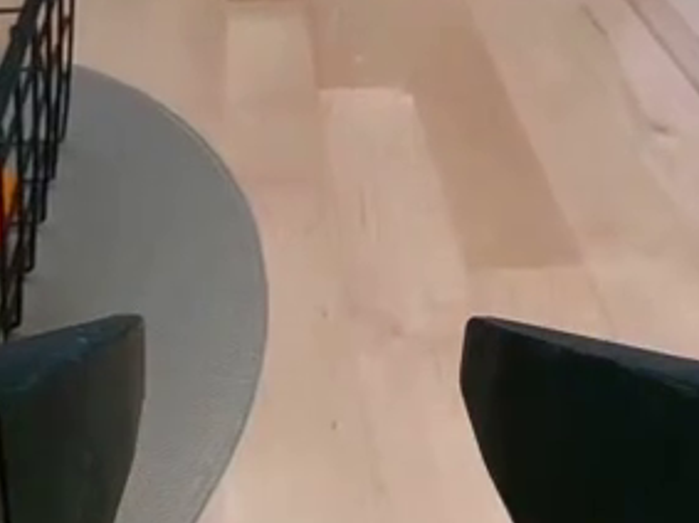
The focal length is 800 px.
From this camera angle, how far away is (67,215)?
0.333m

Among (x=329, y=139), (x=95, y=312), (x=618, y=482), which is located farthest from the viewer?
(x=329, y=139)

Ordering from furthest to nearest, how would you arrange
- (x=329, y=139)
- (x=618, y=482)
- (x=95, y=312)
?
(x=329, y=139) > (x=95, y=312) > (x=618, y=482)

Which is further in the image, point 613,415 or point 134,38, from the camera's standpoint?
point 134,38

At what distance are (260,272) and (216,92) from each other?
14.0 cm

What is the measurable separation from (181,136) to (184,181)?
0.038m

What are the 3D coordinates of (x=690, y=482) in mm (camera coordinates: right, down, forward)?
(28, 19, 73)

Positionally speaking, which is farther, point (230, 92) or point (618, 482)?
point (230, 92)

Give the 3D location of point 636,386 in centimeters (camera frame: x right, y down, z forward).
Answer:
(2.6, 1.2, 8.0)

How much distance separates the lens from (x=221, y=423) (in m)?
0.257

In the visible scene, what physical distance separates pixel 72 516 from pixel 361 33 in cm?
41.5

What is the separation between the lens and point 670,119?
0.403m

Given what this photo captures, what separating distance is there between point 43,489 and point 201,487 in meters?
0.178

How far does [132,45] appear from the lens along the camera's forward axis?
1.465 ft

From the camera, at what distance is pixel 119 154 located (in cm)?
37.1

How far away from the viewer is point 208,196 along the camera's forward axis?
0.351 m

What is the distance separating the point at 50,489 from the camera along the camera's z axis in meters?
0.070

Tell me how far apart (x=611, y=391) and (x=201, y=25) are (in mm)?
422

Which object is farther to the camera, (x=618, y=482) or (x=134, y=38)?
(x=134, y=38)

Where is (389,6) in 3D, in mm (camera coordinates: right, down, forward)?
(22, -154, 481)

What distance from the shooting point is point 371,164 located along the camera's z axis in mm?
377

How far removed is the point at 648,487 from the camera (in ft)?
0.256

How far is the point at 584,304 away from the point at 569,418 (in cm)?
24.0
